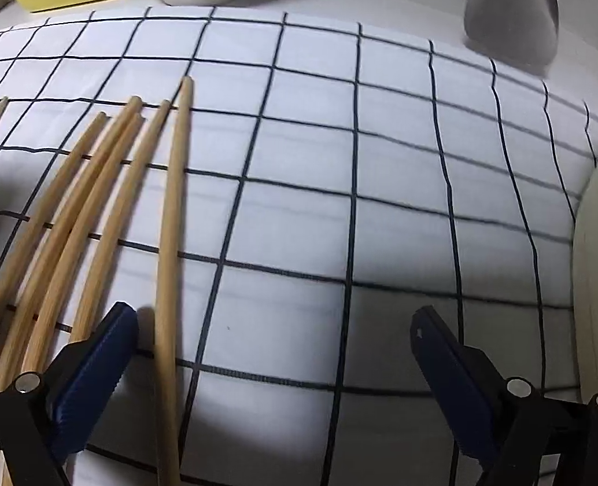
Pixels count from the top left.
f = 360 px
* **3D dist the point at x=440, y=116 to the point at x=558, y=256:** 4.0 inches
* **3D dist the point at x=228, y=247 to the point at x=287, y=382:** 2.1 inches
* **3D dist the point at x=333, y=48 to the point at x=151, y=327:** 7.0 inches
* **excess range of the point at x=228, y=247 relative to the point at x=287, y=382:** 0.8 inches
